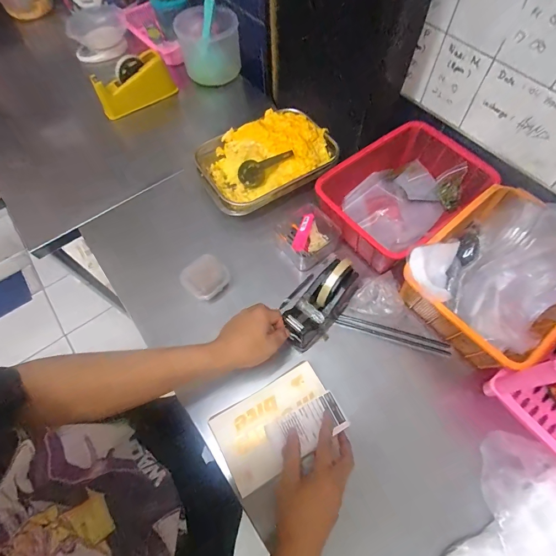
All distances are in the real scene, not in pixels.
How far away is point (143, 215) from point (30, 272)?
4.106 ft

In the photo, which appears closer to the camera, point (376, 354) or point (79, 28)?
point (376, 354)

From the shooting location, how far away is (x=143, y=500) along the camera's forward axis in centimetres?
38.5

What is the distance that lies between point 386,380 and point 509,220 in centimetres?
34.2

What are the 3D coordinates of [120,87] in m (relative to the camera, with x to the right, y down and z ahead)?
(-0.411, -0.497, 0.846)

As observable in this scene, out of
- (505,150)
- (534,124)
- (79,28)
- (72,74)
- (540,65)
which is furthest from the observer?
(72,74)

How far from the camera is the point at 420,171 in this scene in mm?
686

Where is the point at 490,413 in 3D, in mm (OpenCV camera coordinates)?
(327, 210, 501)

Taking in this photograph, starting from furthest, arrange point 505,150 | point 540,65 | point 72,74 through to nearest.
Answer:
point 72,74 → point 505,150 → point 540,65

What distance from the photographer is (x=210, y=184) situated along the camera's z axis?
0.699 metres

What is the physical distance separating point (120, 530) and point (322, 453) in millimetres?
244

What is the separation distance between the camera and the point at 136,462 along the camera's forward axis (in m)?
0.428

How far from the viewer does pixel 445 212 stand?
0.676m

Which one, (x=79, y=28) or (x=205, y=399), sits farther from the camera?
(x=79, y=28)

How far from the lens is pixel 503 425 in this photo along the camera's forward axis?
1.611ft

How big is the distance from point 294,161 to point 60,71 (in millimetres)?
1315

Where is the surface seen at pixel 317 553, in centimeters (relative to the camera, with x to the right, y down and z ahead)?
(4.5, 31.6, 37.2)

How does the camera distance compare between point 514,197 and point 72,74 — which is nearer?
point 514,197

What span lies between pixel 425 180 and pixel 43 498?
76.8 cm

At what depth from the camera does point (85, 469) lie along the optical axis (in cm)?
33.8

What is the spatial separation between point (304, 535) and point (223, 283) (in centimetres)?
38.7

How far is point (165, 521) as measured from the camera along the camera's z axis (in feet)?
1.245

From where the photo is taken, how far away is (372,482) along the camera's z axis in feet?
1.698
